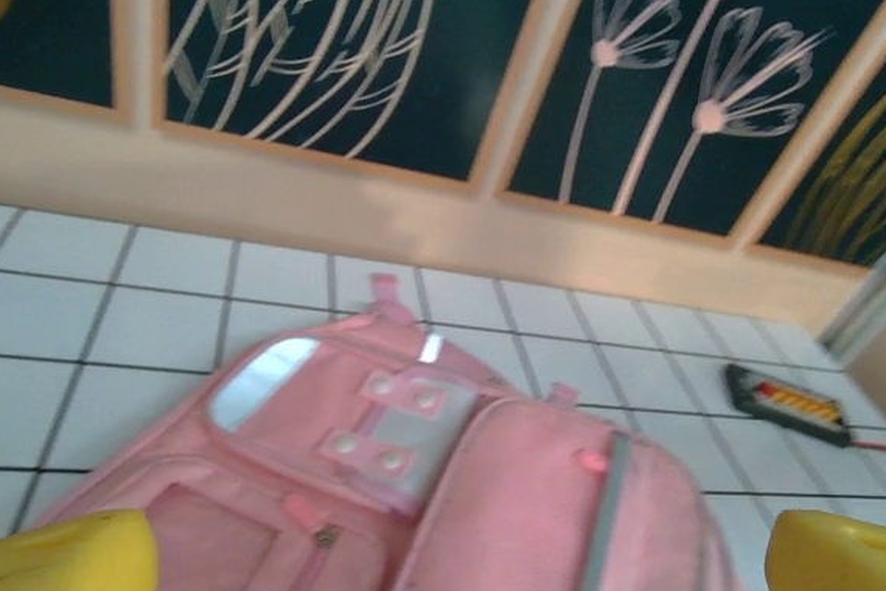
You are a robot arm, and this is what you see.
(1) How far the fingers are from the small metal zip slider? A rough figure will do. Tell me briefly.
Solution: Around 29 centimetres to the small metal zip slider.
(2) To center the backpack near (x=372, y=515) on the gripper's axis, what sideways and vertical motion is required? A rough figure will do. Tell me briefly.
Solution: Shift 5 centimetres left and 20 centimetres down.
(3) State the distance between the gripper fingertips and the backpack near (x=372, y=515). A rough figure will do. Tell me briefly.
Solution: It's 29 centimetres.
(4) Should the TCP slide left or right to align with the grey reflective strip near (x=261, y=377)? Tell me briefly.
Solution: Left, I think.
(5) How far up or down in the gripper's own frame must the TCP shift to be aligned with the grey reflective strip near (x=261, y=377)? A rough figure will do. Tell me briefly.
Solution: It's 16 centimetres down.
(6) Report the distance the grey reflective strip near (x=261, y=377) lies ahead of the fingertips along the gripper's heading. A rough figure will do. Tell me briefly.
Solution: Looks like 31 centimetres.
